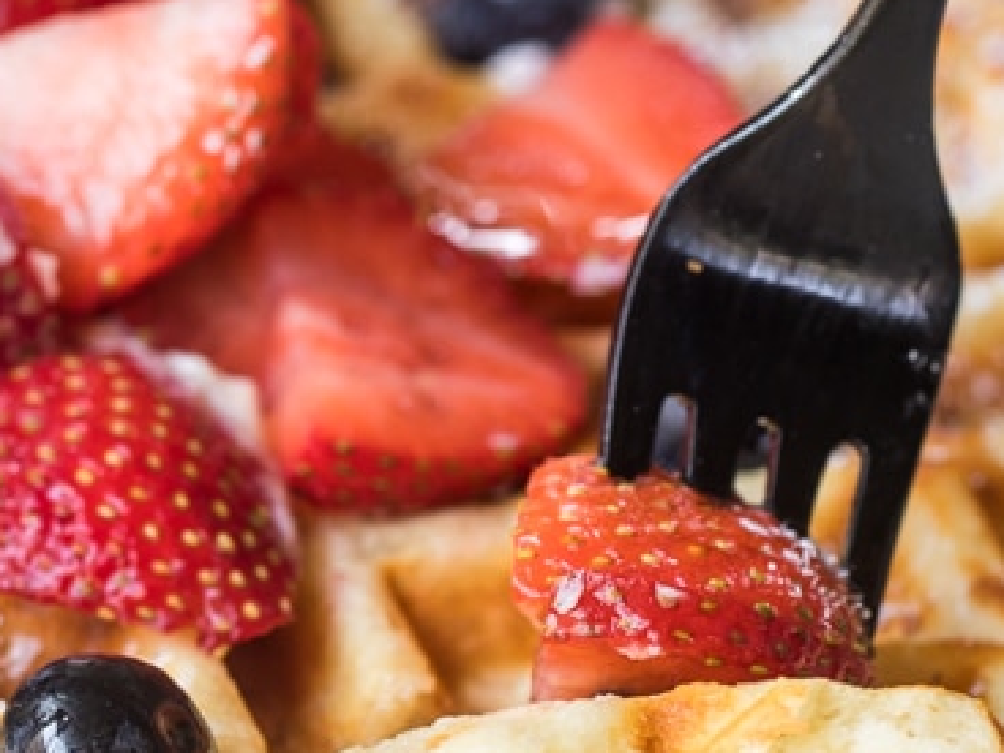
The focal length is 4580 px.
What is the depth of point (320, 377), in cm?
30.2
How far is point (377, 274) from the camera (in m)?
0.315
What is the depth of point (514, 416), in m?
0.307
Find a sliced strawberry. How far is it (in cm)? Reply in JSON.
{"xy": [372, 342], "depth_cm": 30.6}
